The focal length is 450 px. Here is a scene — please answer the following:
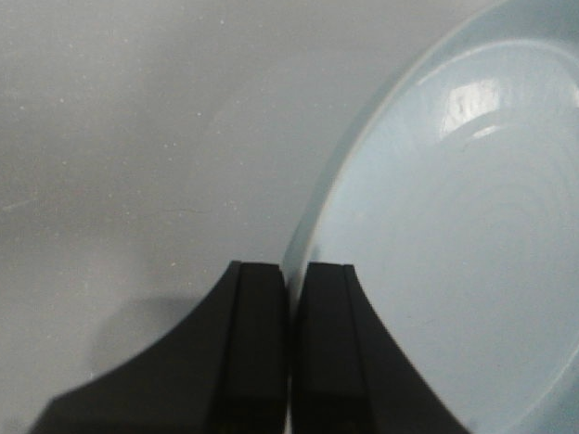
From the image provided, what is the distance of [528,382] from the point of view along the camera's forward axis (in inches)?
7.33

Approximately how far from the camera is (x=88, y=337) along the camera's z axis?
0.503ft

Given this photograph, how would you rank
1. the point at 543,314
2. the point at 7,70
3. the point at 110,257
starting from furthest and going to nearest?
the point at 543,314 → the point at 110,257 → the point at 7,70

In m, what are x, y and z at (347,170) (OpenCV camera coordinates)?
(0.017, -0.014, 0.132)

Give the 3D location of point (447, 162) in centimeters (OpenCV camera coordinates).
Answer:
(5.0, -1.7, 14.3)

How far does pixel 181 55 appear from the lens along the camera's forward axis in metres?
0.148

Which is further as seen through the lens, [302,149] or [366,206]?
[302,149]

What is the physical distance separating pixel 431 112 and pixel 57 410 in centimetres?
11.8

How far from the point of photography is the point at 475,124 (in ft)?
0.466

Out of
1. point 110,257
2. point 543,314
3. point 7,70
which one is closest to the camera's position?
point 7,70

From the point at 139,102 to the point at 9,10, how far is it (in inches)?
1.65

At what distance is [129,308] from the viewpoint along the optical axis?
0.514ft

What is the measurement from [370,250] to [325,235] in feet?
0.057

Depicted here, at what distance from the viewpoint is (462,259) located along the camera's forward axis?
157 mm

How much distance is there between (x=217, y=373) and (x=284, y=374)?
11 mm

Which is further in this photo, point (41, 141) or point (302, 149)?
point (302, 149)

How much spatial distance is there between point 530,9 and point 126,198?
13.5 centimetres

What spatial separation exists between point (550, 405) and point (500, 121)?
122 millimetres

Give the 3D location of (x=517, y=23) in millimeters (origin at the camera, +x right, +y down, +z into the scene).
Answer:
(67, -57, 131)

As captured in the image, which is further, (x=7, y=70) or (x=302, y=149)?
(x=302, y=149)

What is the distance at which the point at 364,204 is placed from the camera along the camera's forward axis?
0.137 metres

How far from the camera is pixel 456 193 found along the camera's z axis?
14.7 centimetres

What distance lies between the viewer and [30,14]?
13.0cm
